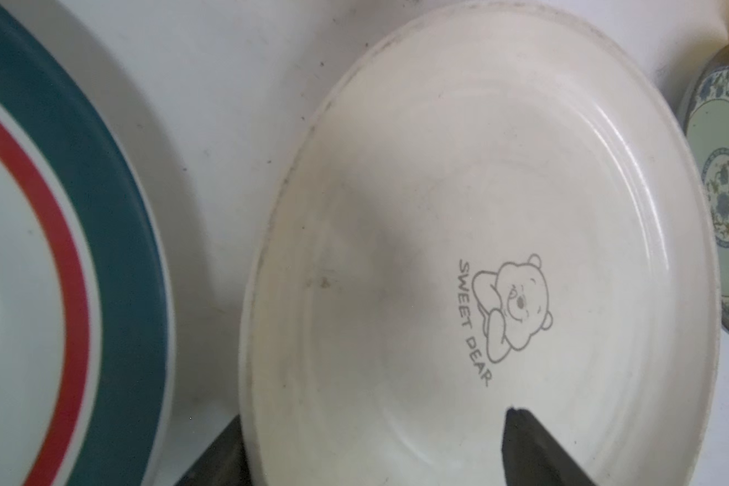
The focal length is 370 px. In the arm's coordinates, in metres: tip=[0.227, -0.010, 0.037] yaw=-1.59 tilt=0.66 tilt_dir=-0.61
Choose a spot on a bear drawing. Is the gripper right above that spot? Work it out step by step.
Bear drawing: at (522, 304)
Where the gripper would land: (355, 404)
Offset right in the picture: about 0.067 m
Offset up in the picture: about 0.024 m
Picture right, in the arm's axes = (cos(yaw), sin(yaw)) = (cos(-1.59), sin(-1.59)) = (-0.019, -1.000)
Picture up, in the arm's axes = (-sin(yaw), cos(yaw)) = (1.000, -0.019)
Move = offset right * picture right + offset up * picture up = 0.067 * (-0.019, -1.000) + 0.024 * (1.000, -0.019) = (0.023, -0.067) m
Goal = tip + move = (0.227, -0.010) + (0.023, -0.067) = (0.250, -0.077) m
Length of the move = sqrt(0.023^2 + (-0.067)^2) = 0.071 m
Lined up (within 0.02 m)? 0.071 >= 0.02, so no
